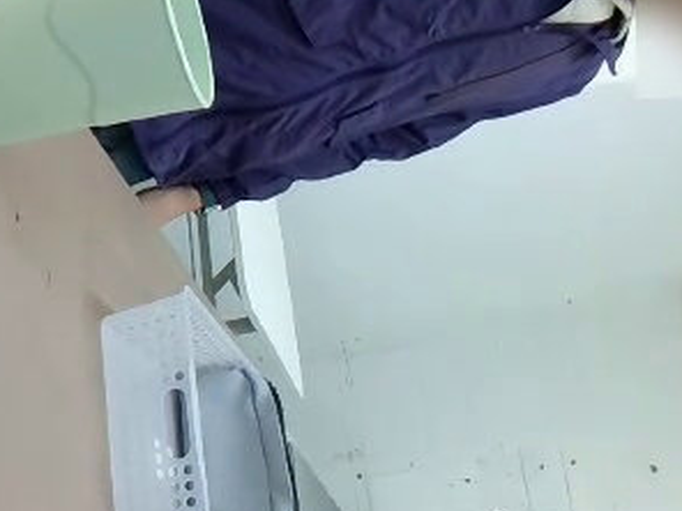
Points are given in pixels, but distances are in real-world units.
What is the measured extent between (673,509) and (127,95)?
11.353 ft

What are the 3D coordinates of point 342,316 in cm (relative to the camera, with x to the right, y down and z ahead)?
(0.8, 27.4, 377.3)

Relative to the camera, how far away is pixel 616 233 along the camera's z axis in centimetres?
343.2

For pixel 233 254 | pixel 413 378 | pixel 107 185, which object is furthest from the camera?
pixel 413 378

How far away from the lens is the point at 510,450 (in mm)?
3529

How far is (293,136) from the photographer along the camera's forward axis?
900 millimetres

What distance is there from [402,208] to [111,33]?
294.0cm

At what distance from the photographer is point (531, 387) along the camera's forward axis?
3.645 m

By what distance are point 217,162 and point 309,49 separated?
0.582 ft

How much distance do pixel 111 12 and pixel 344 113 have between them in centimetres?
55.7

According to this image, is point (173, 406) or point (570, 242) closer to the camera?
point (173, 406)

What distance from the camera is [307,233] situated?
3.345 m

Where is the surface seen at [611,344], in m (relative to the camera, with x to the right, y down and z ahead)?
(1.244, 0.375, 3.674)

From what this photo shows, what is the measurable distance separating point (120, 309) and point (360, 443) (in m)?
3.078

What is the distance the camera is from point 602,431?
3487mm

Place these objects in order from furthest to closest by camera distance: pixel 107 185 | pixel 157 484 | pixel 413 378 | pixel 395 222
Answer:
1. pixel 413 378
2. pixel 395 222
3. pixel 107 185
4. pixel 157 484

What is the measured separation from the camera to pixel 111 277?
2.243 ft

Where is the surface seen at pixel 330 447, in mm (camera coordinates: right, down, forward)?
(-35, 852, 3657)

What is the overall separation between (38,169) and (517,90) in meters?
0.554

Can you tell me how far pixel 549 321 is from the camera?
3.784 meters

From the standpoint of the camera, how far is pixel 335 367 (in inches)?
151.64

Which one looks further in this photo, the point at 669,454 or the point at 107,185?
the point at 669,454

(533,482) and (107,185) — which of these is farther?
(533,482)
